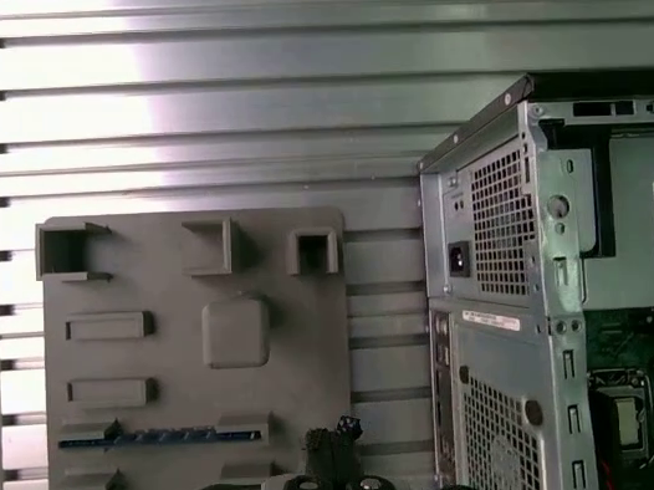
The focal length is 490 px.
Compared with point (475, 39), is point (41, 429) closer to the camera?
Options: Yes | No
Yes
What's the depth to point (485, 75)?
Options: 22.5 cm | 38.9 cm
38.9 cm
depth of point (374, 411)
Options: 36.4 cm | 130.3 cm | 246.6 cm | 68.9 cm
36.4 cm
